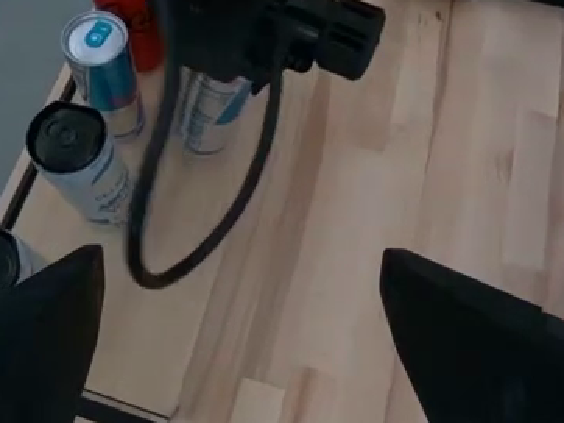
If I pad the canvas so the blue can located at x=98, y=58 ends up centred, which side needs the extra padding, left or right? Left
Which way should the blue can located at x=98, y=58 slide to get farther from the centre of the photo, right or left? Left
